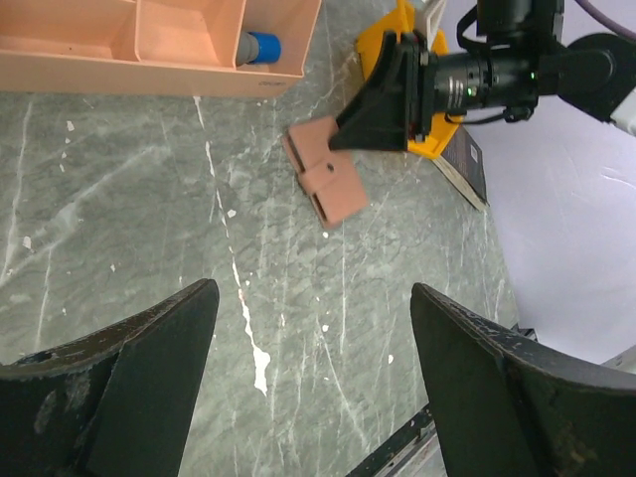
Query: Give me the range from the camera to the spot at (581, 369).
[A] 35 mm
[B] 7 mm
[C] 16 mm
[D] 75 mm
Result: [D]
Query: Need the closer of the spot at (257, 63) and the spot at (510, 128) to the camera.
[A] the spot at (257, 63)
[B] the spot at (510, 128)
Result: [A]
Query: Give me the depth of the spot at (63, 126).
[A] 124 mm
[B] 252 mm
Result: [B]
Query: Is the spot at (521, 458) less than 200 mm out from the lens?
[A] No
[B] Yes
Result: [B]
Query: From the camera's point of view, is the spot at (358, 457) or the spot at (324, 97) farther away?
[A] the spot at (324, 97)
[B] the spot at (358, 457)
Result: [A]
